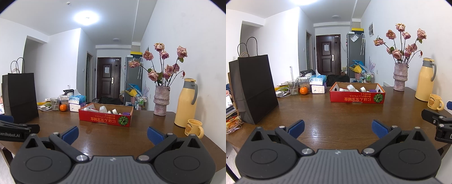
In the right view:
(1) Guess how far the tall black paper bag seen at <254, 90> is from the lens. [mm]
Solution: 400 millimetres
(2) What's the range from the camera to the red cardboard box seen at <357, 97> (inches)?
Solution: 23.9 inches
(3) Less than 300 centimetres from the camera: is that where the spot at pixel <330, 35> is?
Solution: No
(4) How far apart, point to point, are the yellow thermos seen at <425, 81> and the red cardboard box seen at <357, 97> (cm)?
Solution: 52.0 centimetres
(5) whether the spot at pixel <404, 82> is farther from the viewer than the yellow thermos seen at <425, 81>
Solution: Yes
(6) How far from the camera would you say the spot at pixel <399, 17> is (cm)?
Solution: 94.0 centimetres
